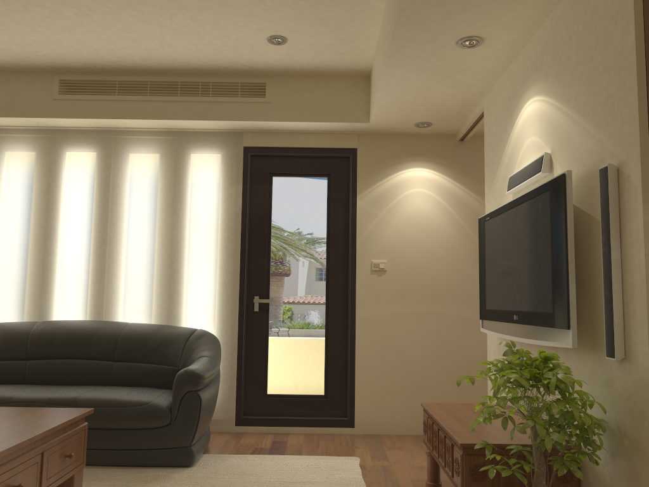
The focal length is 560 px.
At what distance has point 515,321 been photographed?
3.02m

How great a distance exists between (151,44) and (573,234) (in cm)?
330

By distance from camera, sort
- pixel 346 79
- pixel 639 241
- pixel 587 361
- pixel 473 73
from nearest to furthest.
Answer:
pixel 639 241, pixel 587 361, pixel 473 73, pixel 346 79

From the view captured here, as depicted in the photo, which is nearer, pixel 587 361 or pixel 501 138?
pixel 587 361

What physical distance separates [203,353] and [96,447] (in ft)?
3.26

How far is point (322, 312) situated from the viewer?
4.90 metres

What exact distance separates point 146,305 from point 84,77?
2.00m

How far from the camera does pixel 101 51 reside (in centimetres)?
434

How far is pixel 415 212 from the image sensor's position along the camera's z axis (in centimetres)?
494

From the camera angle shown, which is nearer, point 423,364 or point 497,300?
point 497,300

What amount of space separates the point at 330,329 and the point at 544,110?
262 centimetres

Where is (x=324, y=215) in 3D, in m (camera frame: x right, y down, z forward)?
(0.00, -0.24, 4.99)

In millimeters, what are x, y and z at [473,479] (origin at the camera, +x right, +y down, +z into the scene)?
(658, 1041, 2479)

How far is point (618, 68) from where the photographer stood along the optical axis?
2220mm

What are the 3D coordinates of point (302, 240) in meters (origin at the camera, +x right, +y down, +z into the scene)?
(-0.20, -0.03, 4.96)

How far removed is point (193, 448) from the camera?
3743mm

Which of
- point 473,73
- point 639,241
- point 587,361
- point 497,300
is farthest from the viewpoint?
point 473,73

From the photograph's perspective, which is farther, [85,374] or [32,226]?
[32,226]

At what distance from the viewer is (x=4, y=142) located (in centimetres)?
498

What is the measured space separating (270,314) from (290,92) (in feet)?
6.27

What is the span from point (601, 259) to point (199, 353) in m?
3.04

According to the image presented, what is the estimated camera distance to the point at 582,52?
2.54 meters

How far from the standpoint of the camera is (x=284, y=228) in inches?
196
